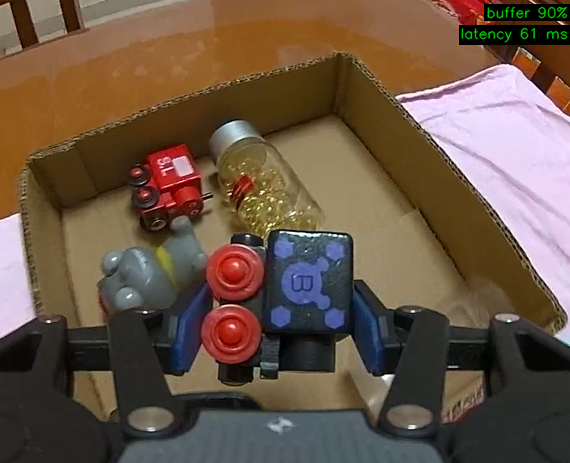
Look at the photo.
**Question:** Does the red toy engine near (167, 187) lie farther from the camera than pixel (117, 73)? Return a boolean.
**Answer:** false

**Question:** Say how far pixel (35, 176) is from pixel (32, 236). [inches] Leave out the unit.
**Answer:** 2.3

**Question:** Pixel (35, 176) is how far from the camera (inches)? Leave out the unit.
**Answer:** 10.2

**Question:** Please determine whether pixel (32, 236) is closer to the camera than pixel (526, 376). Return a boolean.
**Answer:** false

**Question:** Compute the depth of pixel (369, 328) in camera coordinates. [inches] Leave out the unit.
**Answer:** 4.6

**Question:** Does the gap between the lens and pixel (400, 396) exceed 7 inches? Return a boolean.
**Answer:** false

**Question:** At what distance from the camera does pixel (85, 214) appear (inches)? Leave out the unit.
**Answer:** 11.7

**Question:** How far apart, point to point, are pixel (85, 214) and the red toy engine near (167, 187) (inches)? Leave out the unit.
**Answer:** 2.9

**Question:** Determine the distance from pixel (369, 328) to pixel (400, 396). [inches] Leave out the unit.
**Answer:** 1.8

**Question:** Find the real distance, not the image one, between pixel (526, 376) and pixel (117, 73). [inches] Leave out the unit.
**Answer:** 17.1

